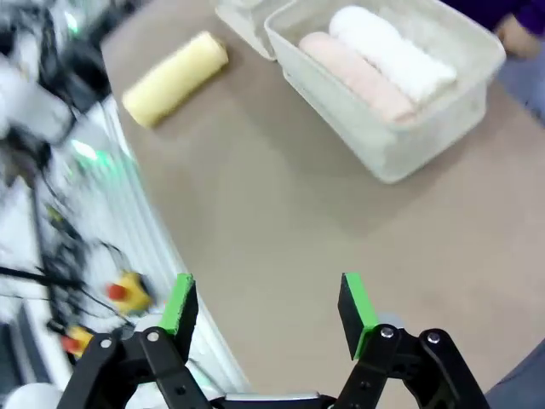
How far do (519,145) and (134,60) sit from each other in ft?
2.798

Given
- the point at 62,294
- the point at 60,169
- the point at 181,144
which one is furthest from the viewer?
the point at 60,169

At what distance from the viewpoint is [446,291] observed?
33.9 cm

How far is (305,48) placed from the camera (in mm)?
437

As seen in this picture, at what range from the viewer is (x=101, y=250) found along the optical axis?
74.2cm

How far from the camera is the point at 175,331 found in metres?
0.102

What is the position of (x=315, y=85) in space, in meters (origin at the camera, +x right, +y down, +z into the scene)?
(0.055, -0.164, 0.380)

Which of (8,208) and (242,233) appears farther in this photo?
(8,208)

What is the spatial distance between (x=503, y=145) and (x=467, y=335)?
0.891 ft

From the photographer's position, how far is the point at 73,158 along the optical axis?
77.0 centimetres

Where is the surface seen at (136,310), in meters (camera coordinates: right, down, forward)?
(-0.308, 0.223, 0.624)

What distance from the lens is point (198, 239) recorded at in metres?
0.475

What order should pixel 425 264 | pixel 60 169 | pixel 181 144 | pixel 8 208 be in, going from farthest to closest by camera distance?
pixel 8 208
pixel 60 169
pixel 181 144
pixel 425 264

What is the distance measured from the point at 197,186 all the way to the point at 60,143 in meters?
0.568

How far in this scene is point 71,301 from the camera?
72.0cm

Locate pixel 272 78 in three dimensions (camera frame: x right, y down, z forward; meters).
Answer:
(-0.003, -0.234, 0.514)

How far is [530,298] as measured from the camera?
0.959 ft

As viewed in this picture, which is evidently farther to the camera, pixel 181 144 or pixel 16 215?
pixel 16 215

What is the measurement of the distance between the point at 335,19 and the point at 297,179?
26.3cm

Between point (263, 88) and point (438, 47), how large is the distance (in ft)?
0.997

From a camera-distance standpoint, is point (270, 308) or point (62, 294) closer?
point (270, 308)

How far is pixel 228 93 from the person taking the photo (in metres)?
0.536

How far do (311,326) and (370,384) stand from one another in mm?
328
